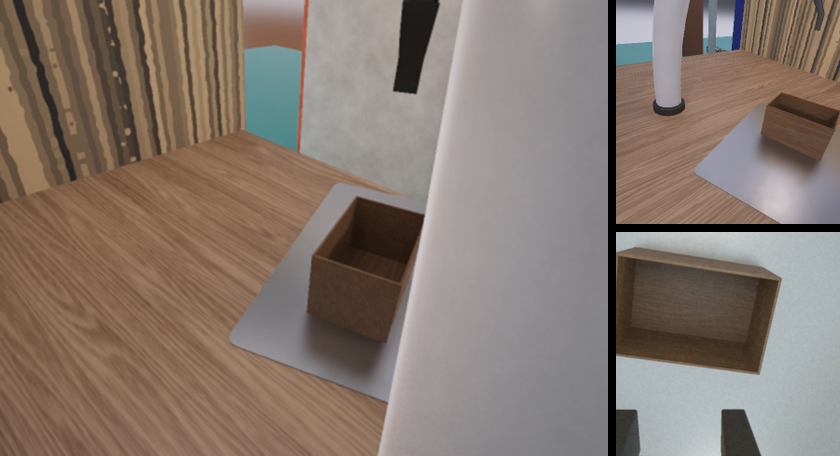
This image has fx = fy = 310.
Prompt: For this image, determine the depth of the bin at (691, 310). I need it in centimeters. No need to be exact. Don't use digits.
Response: thirty-six centimetres

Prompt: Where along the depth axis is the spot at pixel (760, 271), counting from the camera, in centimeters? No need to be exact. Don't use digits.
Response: thirty centimetres

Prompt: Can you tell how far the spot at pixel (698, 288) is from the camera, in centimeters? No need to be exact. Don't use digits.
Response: thirty-five centimetres

